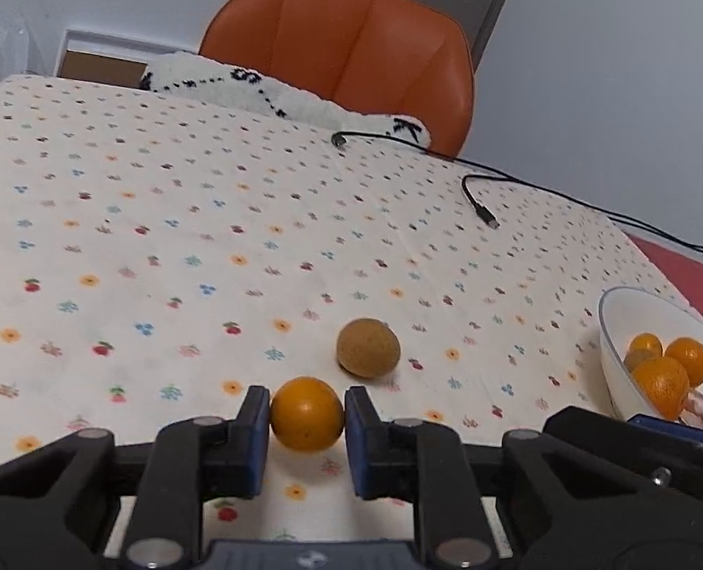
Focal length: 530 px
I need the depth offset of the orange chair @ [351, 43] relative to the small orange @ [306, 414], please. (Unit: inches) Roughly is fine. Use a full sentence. From the viewpoint, the orange chair @ [351, 43] is farther than the small orange @ [306, 414] by approximately 29 inches.
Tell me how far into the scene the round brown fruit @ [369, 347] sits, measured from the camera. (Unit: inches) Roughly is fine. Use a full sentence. Along the camera's viewing axis, the round brown fruit @ [369, 347] is 9 inches out.
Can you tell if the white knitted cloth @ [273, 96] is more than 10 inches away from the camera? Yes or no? Yes
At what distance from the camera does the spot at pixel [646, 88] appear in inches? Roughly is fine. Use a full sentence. The estimated depth of the spot at pixel [646, 88] from the camera is 43 inches.
